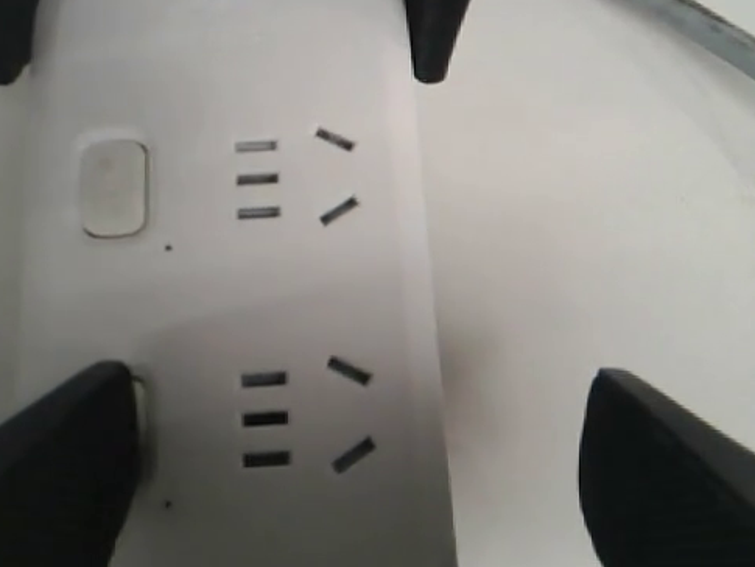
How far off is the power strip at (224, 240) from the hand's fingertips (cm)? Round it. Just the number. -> 4
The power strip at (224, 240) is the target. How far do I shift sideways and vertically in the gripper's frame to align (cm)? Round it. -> left 2, then up 3
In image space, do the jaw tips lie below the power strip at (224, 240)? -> yes
